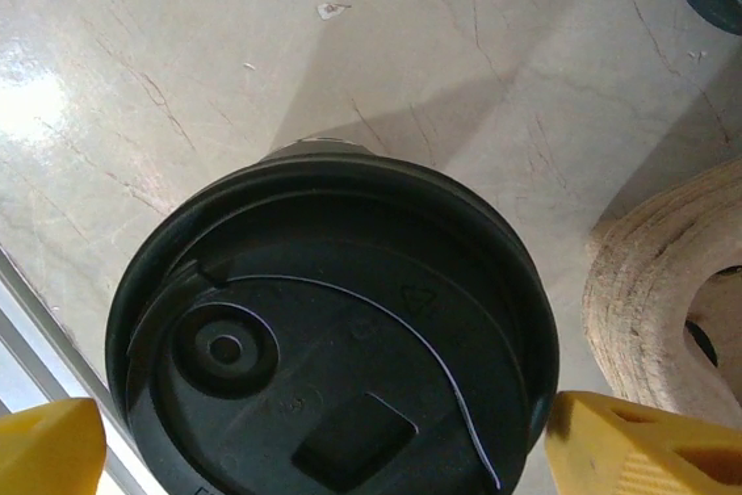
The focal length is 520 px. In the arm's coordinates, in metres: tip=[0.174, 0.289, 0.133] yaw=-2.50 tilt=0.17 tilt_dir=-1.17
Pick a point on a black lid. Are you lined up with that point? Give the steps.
Black lid: at (331, 345)
Where the gripper would land: (323, 424)
Gap right in the picture ≈ 0.002 m
Gap up in the picture ≈ 0.017 m
Picture right, in the arm's axes = (cos(yaw), sin(yaw)) = (cos(-2.50), sin(-2.50)) = (-0.801, -0.598)
Picture up, in the arm's axes = (-sin(yaw), cos(yaw)) = (0.598, -0.801)
Move = gap right · picture right + gap up · picture up = 0.002 · (-0.801, -0.598) + 0.017 · (0.598, -0.801) = (0.009, -0.015) m
New position = tip + move = (0.174, 0.289) + (0.009, -0.015) = (0.183, 0.274) m
Distance to move = √(0.009² + (-0.015)²) = 0.017 m
Lined up (within 0.02 m)? 0.017 < 0.02, so yes
